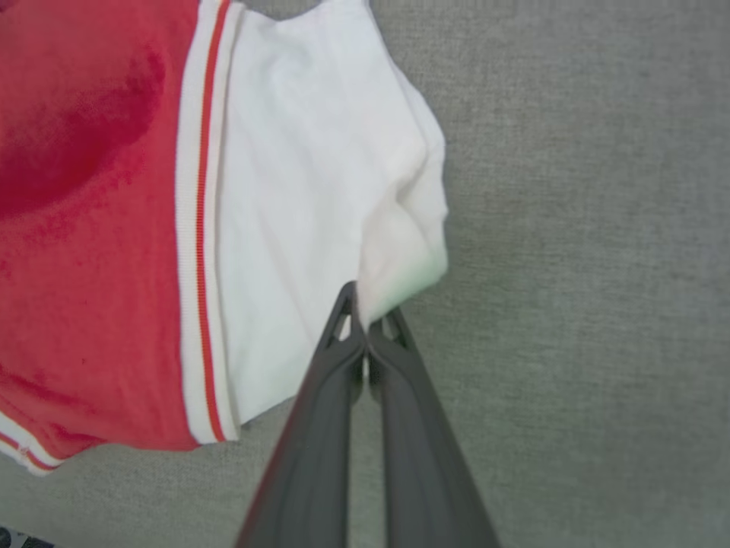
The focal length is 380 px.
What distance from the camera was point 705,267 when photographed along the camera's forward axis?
12.3cm

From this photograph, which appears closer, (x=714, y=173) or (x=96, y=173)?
(x=714, y=173)

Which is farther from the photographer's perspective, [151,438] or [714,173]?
[151,438]

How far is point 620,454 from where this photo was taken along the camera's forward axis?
0.127 meters

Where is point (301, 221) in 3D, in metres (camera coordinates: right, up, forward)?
(-0.023, 0.019, 0.136)

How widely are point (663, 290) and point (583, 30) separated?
0.095 meters

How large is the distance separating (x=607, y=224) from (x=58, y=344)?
0.219m

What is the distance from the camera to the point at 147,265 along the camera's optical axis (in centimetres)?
14.8

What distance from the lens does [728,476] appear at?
0.123m

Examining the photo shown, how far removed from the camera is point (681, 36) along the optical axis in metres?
0.126

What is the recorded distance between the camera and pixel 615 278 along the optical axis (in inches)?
4.97

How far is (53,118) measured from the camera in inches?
5.27

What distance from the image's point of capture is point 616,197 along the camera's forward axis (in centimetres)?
12.6

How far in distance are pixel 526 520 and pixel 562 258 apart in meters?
0.095

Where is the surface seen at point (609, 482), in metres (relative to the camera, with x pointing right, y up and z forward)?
(0.085, -0.073, 0.128)

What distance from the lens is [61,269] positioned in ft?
0.500

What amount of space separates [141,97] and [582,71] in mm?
164

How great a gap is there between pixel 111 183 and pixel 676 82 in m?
0.215

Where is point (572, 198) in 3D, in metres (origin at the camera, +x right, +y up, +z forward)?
(0.071, 0.026, 0.128)

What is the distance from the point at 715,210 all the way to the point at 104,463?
255mm
